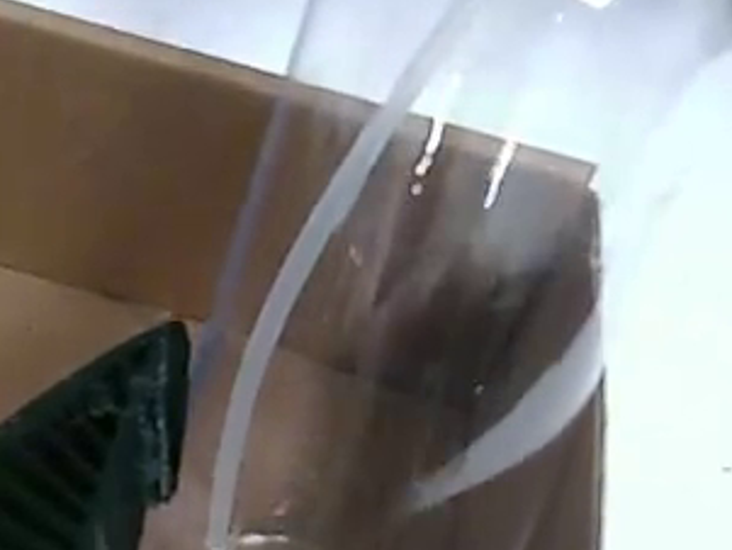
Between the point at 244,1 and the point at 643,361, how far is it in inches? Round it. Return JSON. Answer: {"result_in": 5}
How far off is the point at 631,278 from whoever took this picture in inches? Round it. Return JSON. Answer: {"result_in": 9}
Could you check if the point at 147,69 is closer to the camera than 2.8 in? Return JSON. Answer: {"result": false}
